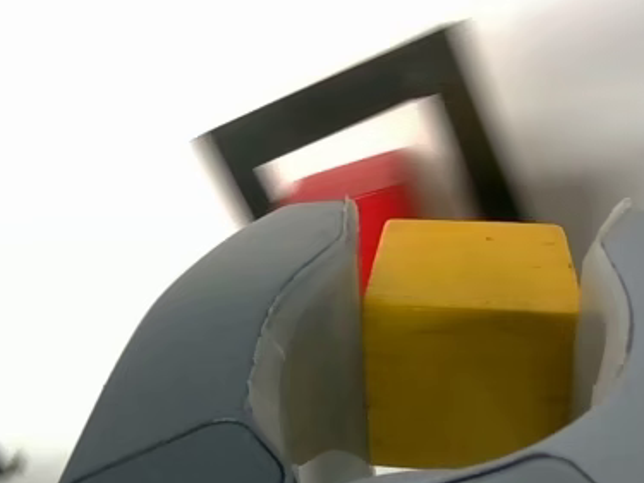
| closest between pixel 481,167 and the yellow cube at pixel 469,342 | The yellow cube at pixel 469,342 |
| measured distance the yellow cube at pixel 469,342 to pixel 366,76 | 13.1cm |
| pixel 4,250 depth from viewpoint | 27.4cm |
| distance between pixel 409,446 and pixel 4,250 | 20.9cm |
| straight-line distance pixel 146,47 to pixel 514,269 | 15.9cm |
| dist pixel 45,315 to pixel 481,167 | 18.8cm |
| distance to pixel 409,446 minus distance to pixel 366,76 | -9.8cm |
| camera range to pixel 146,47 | 23.1cm |
